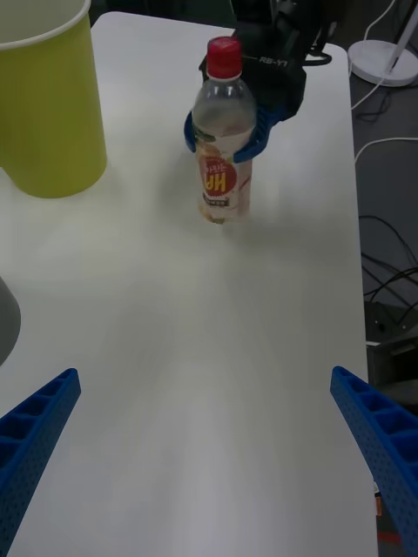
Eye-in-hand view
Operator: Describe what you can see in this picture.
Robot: A white table holds a yellow-green bin and a clear bottle with a red cap, which is gripped by another gripper with blue fingers, while my own blue gripper fingers show at the lower edges.
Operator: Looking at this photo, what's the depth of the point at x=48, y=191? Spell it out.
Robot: Fifty-one centimetres.
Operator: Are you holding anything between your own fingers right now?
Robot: No, nothing.
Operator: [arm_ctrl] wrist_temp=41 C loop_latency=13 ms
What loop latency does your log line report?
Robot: 13 ms
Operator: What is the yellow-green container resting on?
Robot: It is on the white table.
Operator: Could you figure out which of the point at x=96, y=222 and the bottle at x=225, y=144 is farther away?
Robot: The point at x=96, y=222.
